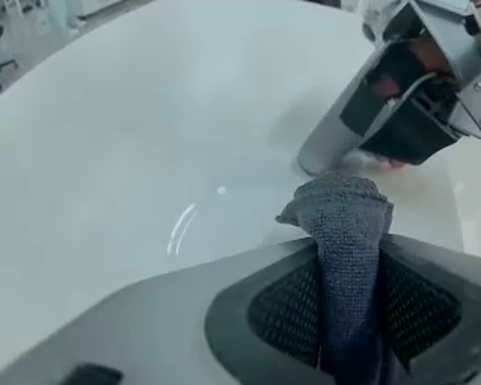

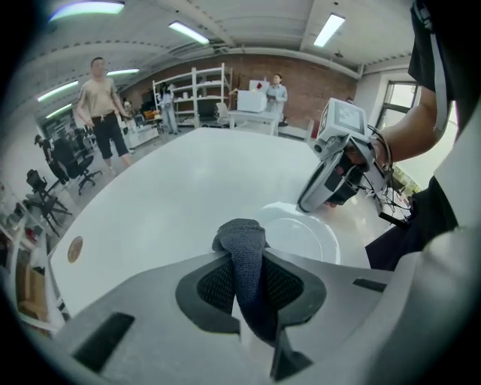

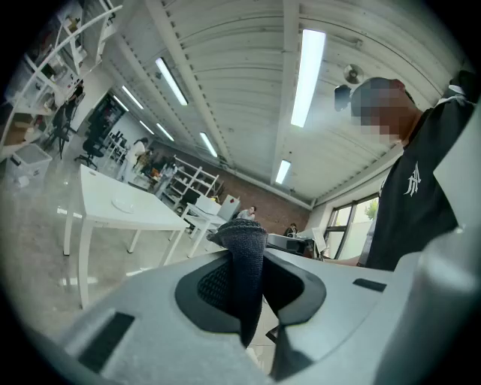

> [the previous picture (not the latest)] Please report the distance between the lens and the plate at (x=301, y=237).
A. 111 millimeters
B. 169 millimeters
B
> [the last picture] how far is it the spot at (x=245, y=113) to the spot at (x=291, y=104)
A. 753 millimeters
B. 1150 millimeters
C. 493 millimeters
B
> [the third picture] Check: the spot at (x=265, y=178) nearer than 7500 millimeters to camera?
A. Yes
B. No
A
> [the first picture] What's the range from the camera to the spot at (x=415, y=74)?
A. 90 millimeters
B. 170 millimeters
A
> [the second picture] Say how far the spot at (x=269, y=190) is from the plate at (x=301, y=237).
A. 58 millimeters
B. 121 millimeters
B
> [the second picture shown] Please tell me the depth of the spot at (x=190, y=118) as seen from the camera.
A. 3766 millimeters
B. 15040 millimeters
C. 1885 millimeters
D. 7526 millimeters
A
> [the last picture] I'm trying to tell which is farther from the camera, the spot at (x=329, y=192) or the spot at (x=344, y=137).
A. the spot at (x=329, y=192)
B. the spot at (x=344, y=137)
A
